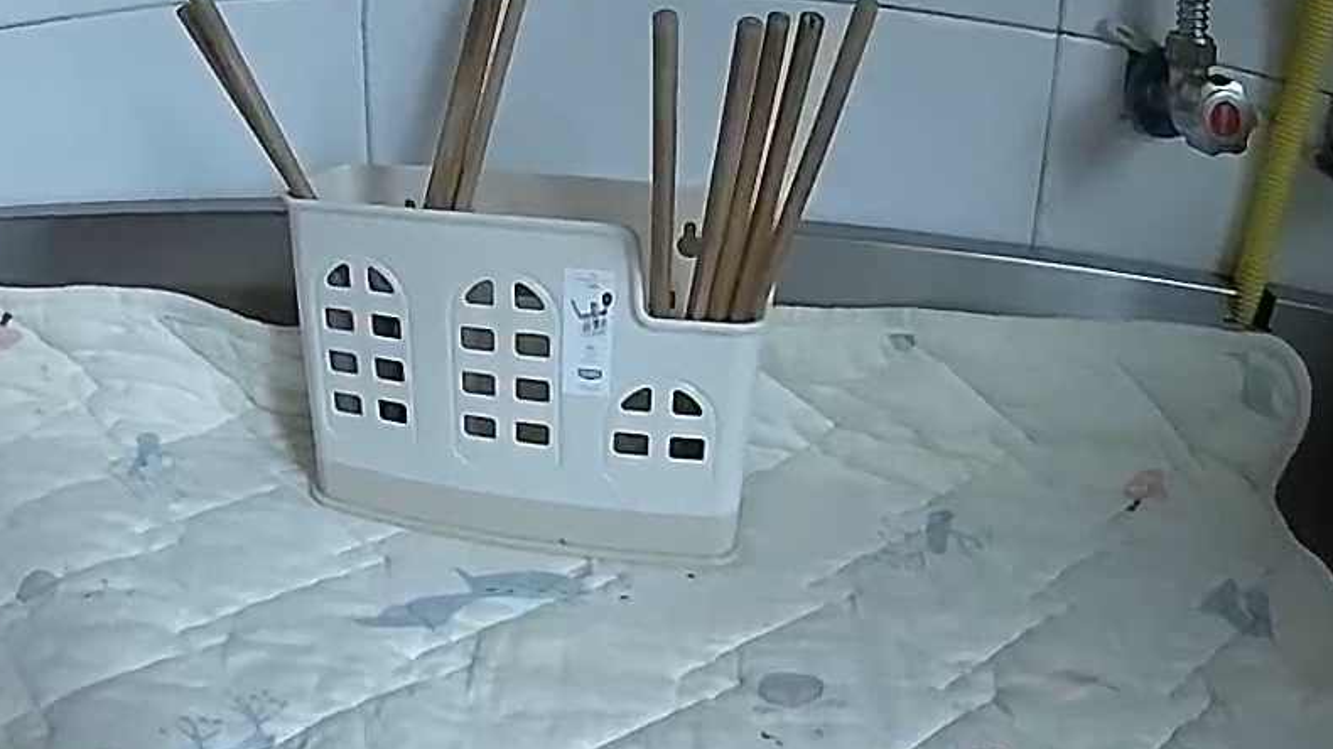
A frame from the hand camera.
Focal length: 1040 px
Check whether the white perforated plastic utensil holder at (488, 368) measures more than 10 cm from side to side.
yes
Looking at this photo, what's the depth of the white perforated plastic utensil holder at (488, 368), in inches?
16 in
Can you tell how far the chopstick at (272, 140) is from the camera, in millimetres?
387 mm
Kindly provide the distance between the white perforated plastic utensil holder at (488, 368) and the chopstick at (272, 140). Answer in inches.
5 in
